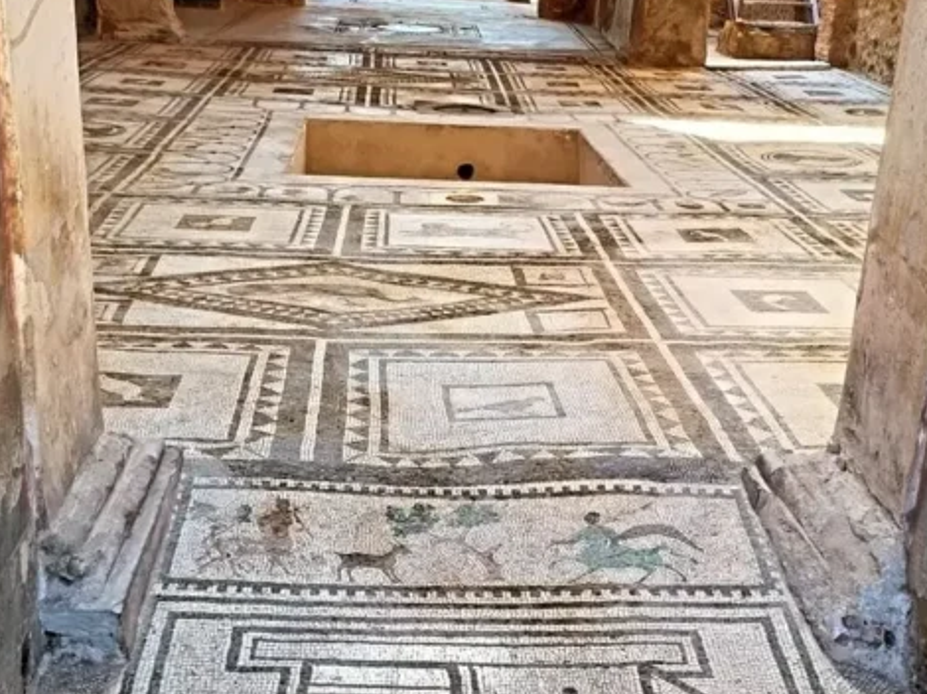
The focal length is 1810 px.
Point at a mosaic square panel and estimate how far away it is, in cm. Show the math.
Pixel: (470, 539)
Endpoints: (180, 539), (760, 545)
Apparent span = √((760 − 180)² + (545 − 539)²) = 580 px
Actual span ≈ 156.3 cm
Depth = focal length × actual span ÷ apparent span = 1810 × 156.3 ÷ 580 = 487.8 cm
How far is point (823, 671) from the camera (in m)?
4.361
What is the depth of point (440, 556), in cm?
477.6
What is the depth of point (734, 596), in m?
4.659
